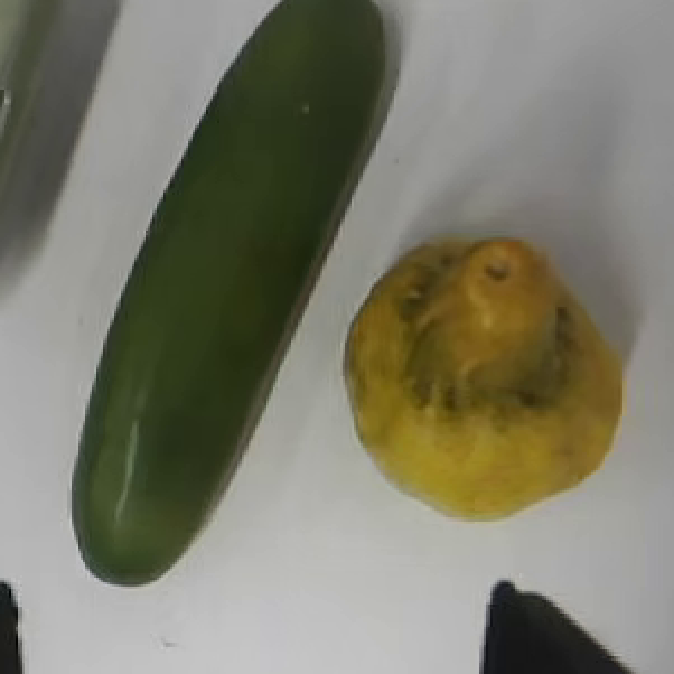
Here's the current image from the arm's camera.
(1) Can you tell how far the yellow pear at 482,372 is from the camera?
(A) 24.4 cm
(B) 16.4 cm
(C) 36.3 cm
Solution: A
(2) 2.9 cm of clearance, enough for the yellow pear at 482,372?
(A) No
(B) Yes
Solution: A
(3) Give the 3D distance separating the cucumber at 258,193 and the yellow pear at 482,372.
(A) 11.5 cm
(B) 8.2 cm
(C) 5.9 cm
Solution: B
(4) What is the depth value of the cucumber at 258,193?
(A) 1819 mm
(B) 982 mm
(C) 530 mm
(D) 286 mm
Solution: D
